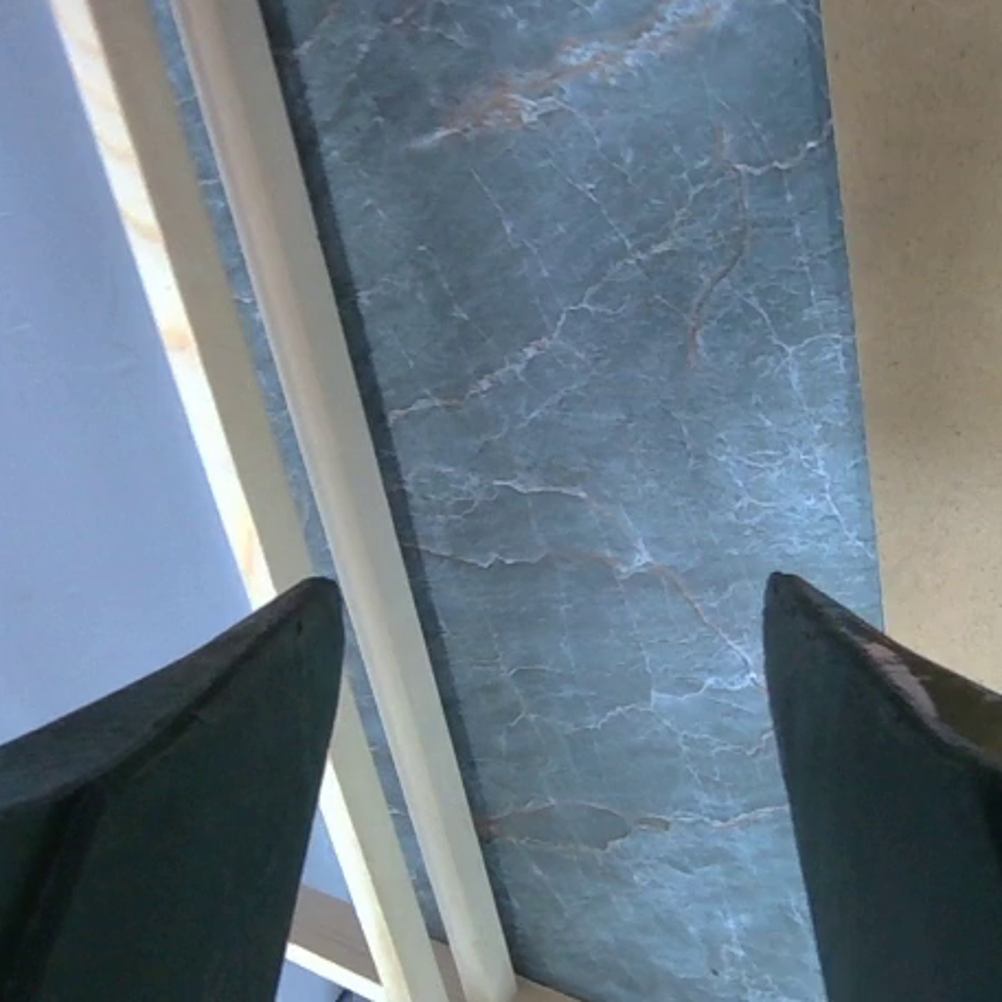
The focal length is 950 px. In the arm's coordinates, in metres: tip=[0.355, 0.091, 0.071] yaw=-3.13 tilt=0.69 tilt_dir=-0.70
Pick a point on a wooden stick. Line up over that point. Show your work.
Wooden stick: pixel (257, 492)
Spot straight below the gripper: (705, 457)
Offset right in the picture ≈ -0.087 m
Offset up in the picture ≈ -0.012 m
Picture right, in the arm's axes = (cos(yaw), sin(yaw)) = (cos(-3.13), sin(-3.13)) = (-1.000, -0.012)
Picture up, in the arm's axes = (-sin(yaw), cos(yaw)) = (0.012, -1.000)
Move = offset right × picture right + offset up × picture up = -0.087 × (-1.000, -0.012) + (-0.012) × (0.012, -1.000) = (0.087, 0.013) m
Target = tip + move = (0.355, 0.091) + (0.087, 0.013) = (0.442, 0.104) m
Length of the move = √(0.087² + 0.013²) = 0.088 m
Lined up before the move (within 0.02 m)? 0.088 ≥ 0.02, so no
